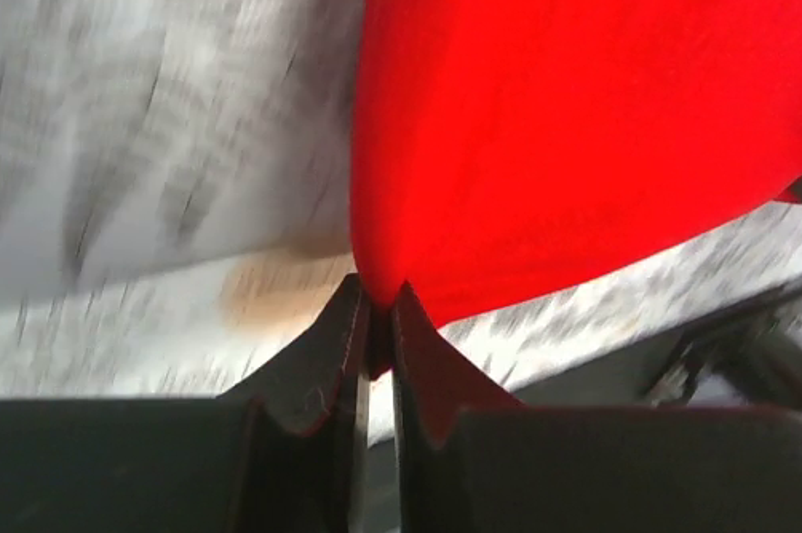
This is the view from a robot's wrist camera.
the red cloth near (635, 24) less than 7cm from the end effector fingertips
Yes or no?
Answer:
No.
